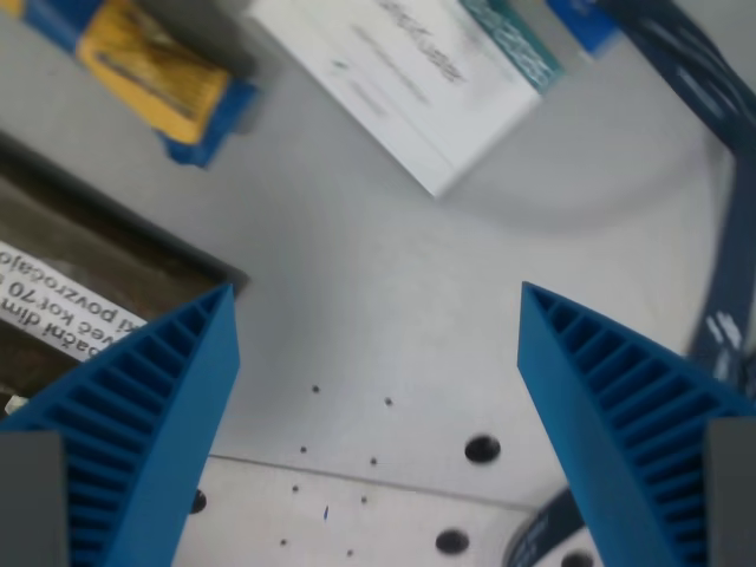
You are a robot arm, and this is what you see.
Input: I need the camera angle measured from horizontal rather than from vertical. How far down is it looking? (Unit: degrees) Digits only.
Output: 66
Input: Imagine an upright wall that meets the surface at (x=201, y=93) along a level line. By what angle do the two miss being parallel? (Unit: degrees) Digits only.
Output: 60
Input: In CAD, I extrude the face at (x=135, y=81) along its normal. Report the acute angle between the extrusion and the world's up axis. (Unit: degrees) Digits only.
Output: 11
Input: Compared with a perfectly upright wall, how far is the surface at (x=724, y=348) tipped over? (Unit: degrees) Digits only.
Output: 60
